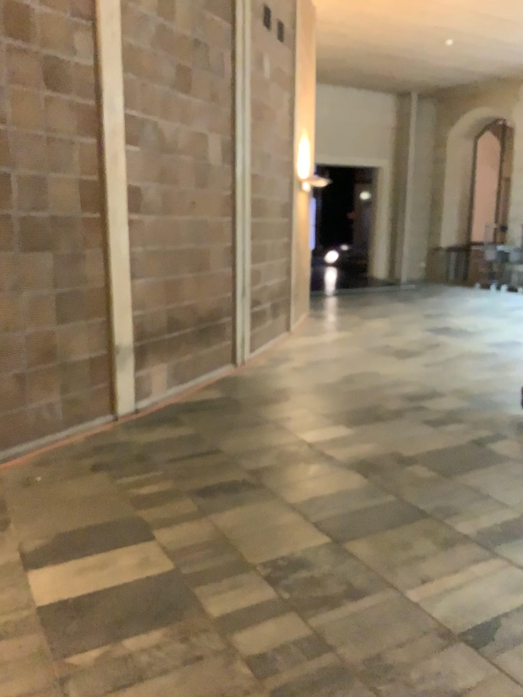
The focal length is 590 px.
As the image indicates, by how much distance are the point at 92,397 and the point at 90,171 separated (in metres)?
1.62

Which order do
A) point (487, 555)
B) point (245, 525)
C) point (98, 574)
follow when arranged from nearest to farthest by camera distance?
1. point (98, 574)
2. point (487, 555)
3. point (245, 525)

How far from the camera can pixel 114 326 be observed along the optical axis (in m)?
4.49

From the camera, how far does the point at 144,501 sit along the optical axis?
10.7 feet

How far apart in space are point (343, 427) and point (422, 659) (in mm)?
2427

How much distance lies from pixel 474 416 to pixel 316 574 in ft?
8.55

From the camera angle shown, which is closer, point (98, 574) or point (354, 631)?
point (354, 631)

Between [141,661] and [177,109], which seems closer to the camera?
[141,661]

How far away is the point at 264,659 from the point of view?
2.08 m

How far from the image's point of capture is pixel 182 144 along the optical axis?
4.92 m

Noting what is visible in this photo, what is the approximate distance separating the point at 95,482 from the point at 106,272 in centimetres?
161

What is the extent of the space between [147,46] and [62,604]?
3.94 metres

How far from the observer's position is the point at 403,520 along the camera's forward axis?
3074mm

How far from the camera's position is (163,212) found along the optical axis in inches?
190

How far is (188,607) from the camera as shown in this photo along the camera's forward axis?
2367mm

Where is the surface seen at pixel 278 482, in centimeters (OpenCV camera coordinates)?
(9, 82, 354)

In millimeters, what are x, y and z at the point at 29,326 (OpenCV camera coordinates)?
(-1519, -129, 3844)

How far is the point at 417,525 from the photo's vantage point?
3.02 m

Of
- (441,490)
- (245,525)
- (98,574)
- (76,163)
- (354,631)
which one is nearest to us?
(354,631)

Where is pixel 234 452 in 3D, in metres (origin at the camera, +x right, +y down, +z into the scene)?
(-0.19, 0.72, 3.99)

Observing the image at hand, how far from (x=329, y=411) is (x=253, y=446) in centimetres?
98

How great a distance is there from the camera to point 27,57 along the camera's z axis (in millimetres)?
3613

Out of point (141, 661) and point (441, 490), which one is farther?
point (441, 490)
